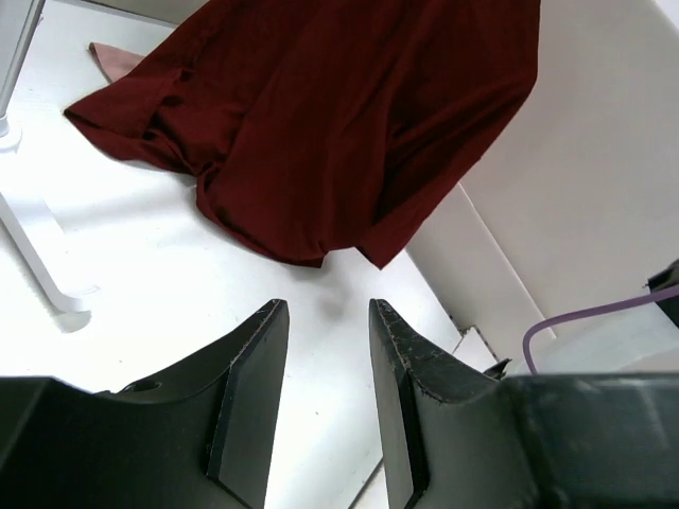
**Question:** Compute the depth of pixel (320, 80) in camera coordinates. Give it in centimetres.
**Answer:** 49.3 centimetres

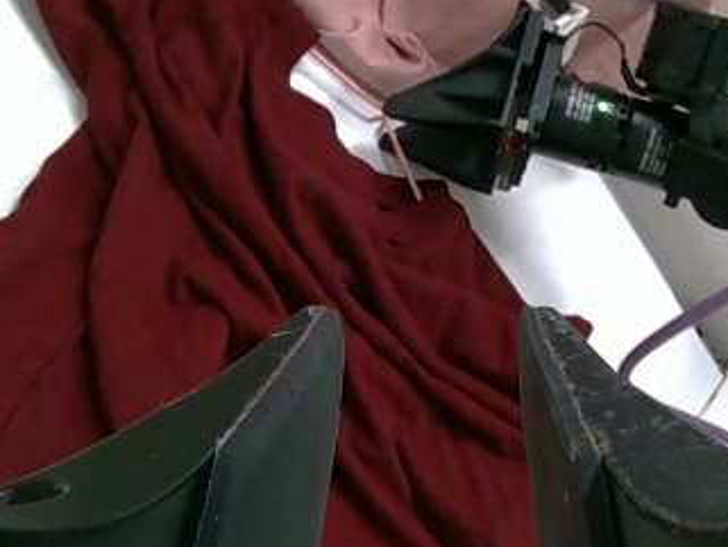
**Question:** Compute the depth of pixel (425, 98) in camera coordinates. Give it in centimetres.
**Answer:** 56.8 centimetres

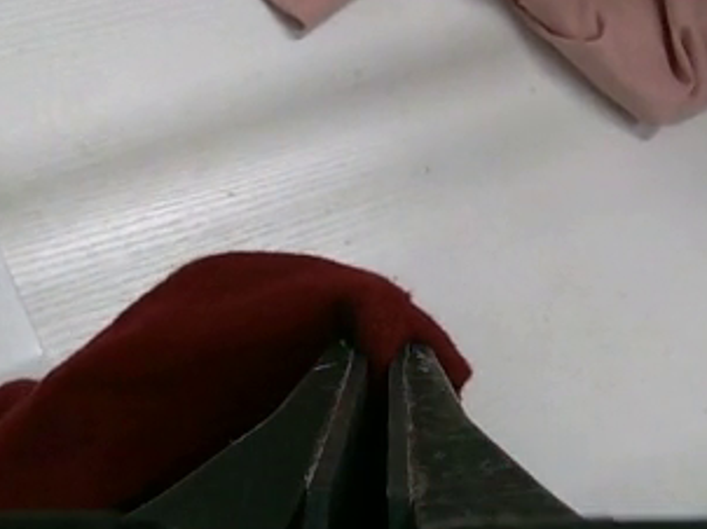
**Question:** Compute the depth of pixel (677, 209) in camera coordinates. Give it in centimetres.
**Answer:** 50.3 centimetres

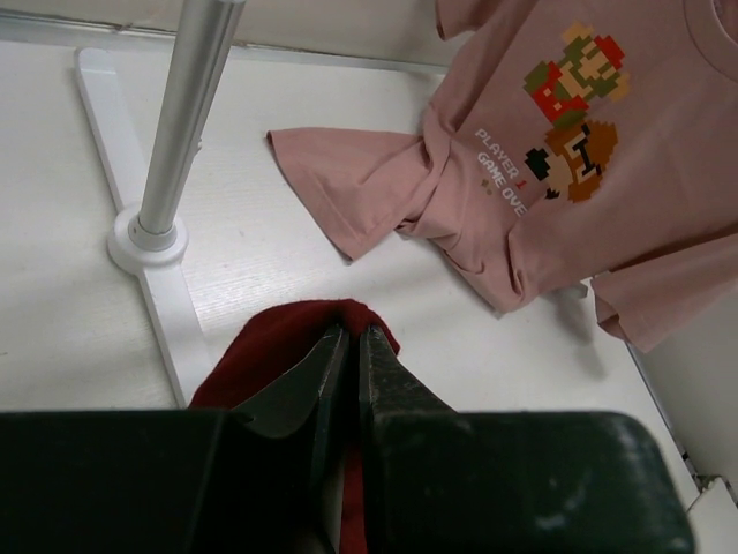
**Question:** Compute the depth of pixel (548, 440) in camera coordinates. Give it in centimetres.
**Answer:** 3.2 centimetres

